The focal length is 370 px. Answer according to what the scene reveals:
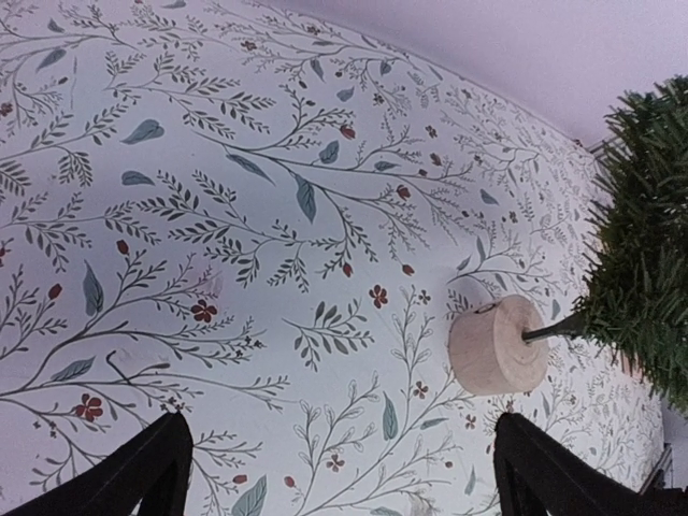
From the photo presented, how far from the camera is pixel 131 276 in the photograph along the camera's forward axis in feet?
0.63

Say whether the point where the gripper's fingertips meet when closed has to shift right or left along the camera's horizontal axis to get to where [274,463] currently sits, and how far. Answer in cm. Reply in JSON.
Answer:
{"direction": "left", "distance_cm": 4.0}

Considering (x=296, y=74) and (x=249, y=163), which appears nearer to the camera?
(x=249, y=163)

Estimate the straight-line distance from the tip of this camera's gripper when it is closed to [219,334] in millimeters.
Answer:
135

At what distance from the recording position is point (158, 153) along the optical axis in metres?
0.23

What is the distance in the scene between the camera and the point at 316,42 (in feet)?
1.15

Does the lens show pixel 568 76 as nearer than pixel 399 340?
No

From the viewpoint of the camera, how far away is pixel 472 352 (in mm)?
265

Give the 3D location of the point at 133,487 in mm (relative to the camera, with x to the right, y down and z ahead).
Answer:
(-49, 55, 65)

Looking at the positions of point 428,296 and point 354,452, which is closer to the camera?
point 354,452

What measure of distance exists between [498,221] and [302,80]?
257mm

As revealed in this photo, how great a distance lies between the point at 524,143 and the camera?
504 mm

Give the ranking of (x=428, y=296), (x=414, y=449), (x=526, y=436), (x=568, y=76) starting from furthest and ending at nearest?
(x=568, y=76), (x=428, y=296), (x=414, y=449), (x=526, y=436)

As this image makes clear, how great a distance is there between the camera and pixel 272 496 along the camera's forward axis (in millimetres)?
185

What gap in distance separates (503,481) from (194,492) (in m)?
0.17

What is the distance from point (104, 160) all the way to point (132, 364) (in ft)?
0.44

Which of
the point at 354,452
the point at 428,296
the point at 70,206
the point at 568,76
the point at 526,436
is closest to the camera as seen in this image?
the point at 526,436

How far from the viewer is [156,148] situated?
226mm

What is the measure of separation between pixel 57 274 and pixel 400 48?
452 millimetres

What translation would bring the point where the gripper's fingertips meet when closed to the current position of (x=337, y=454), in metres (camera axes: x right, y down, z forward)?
(-0.003, 0.078, 0.120)

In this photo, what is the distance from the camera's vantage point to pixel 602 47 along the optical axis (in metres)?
0.44

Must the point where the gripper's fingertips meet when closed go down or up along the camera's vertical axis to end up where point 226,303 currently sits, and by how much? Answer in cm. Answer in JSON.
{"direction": "up", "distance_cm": 2.1}

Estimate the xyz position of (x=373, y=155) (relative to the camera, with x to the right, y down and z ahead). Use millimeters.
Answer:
(30, -89, 324)

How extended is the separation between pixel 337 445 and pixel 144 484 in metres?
0.17

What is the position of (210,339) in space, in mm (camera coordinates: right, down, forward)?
(-77, 51, 204)

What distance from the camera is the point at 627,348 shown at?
0.18m

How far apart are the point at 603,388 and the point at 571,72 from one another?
0.52 metres
